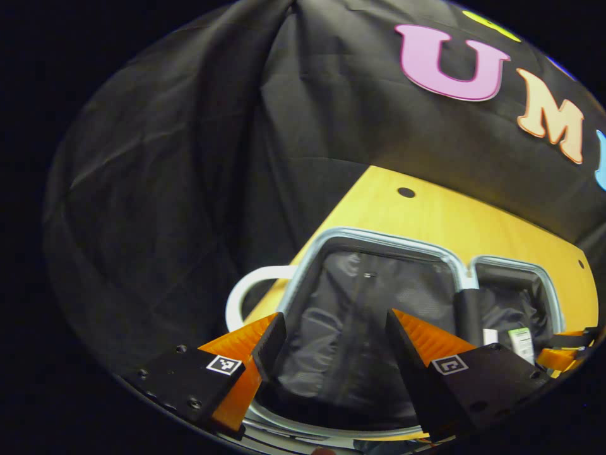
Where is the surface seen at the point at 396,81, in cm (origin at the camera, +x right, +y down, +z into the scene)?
(22.8, -46.4, 37.4)

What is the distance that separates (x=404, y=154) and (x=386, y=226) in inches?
12.46

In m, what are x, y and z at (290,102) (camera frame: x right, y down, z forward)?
(-0.061, -0.459, 0.544)

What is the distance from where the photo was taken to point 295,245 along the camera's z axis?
3.258 feet

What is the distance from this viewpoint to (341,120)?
21.82 inches

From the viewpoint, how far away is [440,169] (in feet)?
1.616

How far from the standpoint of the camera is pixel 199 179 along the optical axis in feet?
1.521

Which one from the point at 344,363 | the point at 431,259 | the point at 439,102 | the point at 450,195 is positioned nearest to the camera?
the point at 344,363

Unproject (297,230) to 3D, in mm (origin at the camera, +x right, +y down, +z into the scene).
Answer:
(-29, 18, 936)

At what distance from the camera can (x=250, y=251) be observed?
31.22 inches

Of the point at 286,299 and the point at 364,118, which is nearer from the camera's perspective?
the point at 286,299

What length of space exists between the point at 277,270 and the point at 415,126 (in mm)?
556

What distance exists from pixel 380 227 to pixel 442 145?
1.181ft

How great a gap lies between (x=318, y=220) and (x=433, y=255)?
2.085 ft

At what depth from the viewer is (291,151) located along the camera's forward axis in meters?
0.672

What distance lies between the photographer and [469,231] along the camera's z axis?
0.366 meters

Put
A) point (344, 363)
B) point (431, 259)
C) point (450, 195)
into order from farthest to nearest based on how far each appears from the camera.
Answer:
point (450, 195) > point (431, 259) > point (344, 363)

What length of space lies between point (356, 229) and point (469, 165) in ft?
1.561

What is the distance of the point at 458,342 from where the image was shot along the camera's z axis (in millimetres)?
64

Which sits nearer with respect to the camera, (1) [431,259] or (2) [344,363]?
(2) [344,363]

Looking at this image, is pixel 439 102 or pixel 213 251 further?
pixel 213 251

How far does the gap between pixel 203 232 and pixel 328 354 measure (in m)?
0.497

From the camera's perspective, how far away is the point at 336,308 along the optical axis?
22.9cm
